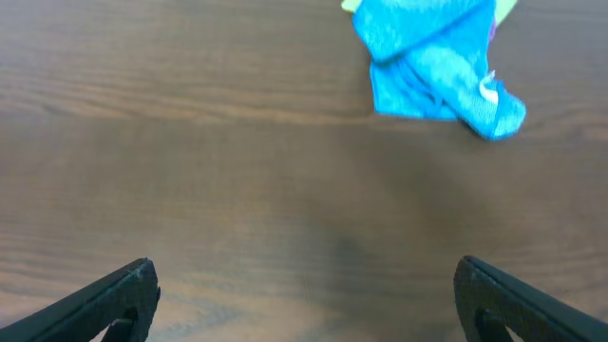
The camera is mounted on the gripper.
Input: What's the distance between the gripper's fingertips and the blue cloth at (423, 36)? In m, please.
Output: 0.30 m.
